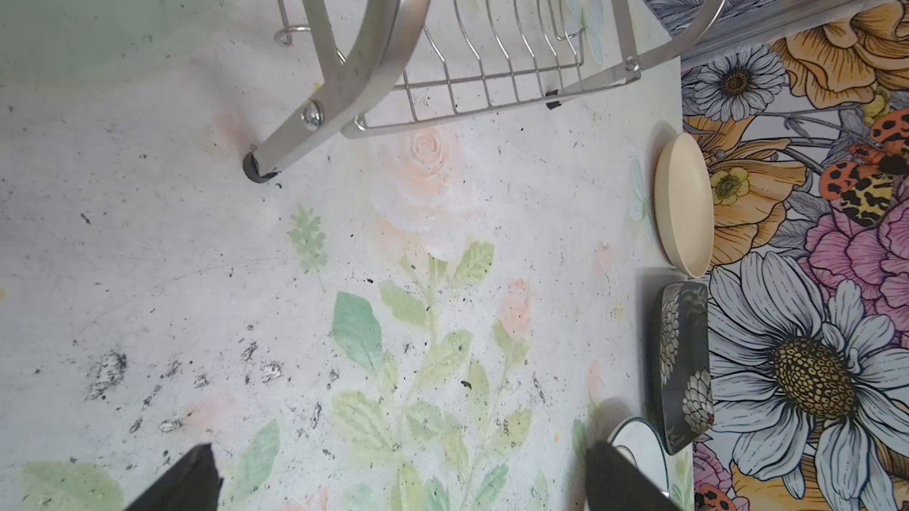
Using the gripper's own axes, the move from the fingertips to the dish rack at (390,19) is zero centimetres left, nine centimetres up and five centimetres forward.
